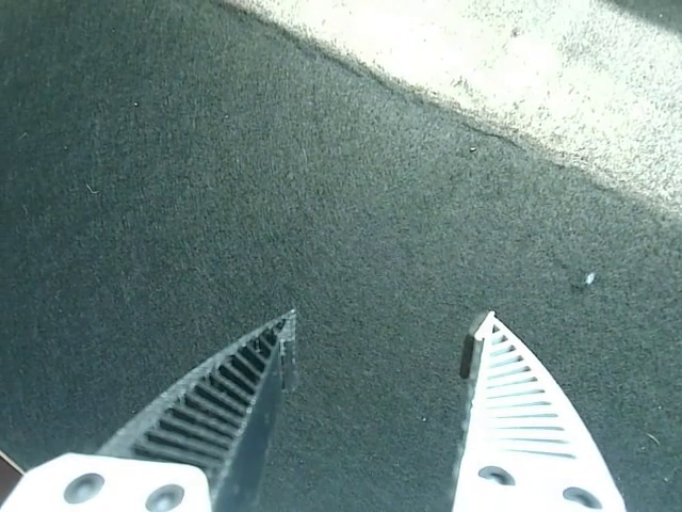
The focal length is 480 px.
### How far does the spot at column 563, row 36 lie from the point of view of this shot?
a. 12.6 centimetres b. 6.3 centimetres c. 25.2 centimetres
c. 25.2 centimetres

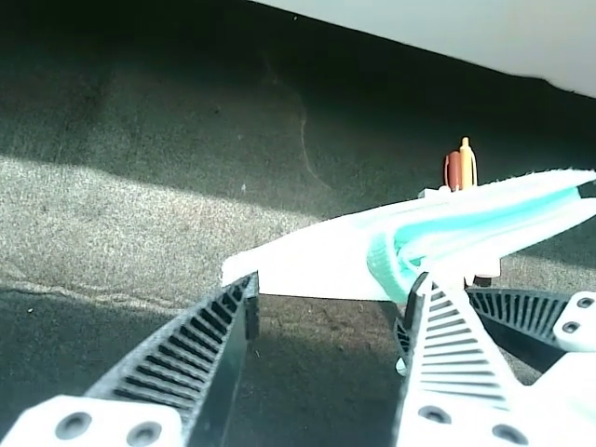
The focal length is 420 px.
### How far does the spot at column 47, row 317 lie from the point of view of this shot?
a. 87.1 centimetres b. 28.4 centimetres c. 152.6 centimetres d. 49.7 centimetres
b. 28.4 centimetres

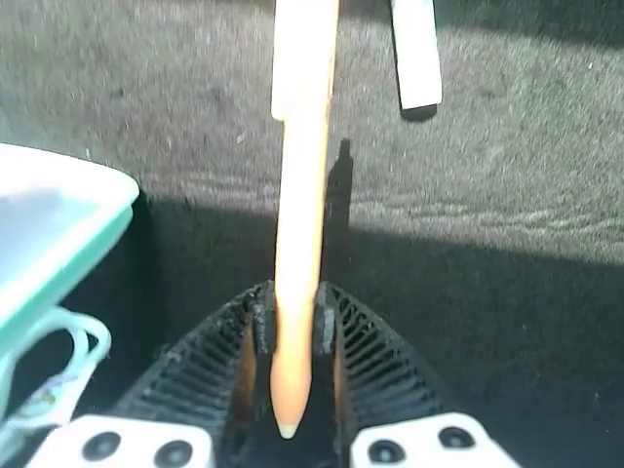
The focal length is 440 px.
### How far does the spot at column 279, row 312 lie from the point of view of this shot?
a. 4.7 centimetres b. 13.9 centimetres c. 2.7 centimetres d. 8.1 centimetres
b. 13.9 centimetres

